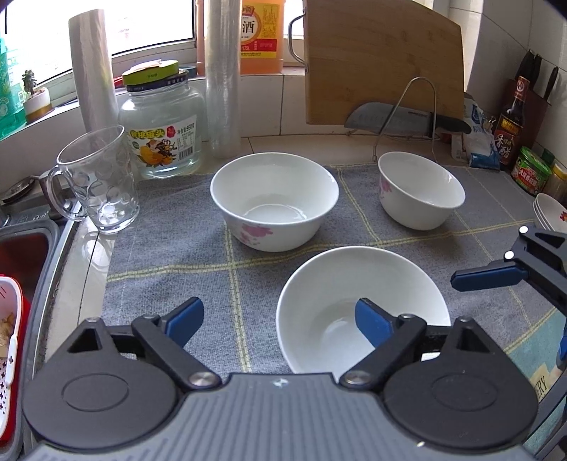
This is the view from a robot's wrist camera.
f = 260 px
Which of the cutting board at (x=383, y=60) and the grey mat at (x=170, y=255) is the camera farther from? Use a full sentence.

Of the cutting board at (x=383, y=60) and the grey mat at (x=170, y=255), the one sitting further away is the cutting board.

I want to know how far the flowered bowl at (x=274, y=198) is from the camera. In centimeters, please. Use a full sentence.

The estimated depth of the flowered bowl at (x=274, y=198) from the camera is 28 cm.

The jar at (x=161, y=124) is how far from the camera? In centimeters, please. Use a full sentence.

The camera sees the jar at (x=161, y=124) at a depth of 26 cm.

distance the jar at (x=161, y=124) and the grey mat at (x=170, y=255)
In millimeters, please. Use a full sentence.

The Euclidean distance from the jar at (x=161, y=124) to the grey mat at (x=170, y=255) measures 157 mm.

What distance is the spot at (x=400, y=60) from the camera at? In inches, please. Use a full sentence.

The spot at (x=400, y=60) has a depth from the camera of 13 in.

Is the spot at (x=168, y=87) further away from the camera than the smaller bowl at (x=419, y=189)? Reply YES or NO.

NO

